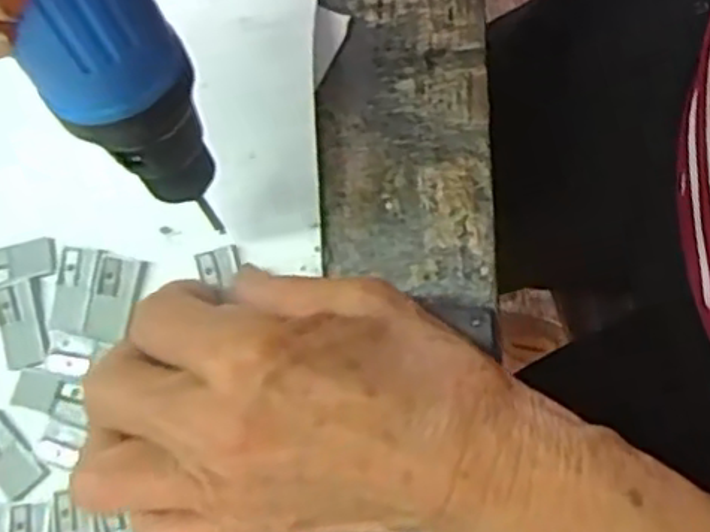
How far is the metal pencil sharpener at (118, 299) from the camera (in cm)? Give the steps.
Endpoints: (124, 257), (104, 343)
Actual size ≈ 2.9 cm
Size in the image = √((124 - 104)² + (343 - 257)²) = 88 px
Focal length ≈ 840 px
Depth = focal length × actual size / size in the image = 840 × 2.9 / 88 = 27.7 cm
